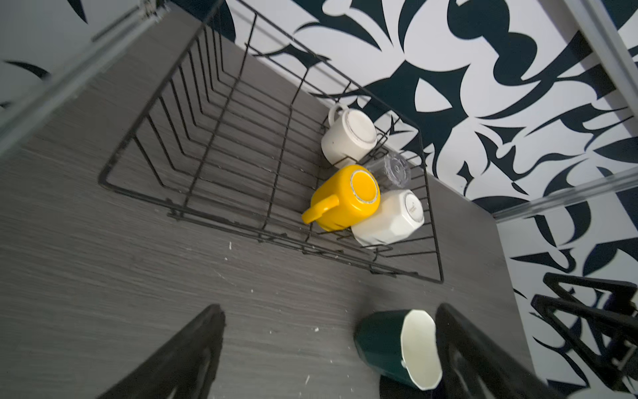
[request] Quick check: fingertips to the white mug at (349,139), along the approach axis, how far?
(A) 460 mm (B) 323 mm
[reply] B
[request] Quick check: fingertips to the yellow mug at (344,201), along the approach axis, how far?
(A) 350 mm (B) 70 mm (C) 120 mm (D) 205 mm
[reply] D
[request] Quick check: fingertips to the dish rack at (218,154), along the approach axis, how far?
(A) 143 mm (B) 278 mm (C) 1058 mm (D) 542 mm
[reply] B
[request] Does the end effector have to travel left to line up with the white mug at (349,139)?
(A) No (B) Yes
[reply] A
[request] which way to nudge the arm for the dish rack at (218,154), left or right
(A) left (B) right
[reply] A
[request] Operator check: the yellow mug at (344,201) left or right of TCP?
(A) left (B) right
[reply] B
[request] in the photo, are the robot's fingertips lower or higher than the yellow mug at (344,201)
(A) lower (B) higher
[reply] A
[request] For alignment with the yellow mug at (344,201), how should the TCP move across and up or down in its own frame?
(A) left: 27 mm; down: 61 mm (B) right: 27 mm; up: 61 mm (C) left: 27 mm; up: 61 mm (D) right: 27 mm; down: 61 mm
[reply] D
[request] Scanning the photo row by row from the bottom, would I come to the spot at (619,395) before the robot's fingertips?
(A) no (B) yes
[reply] B
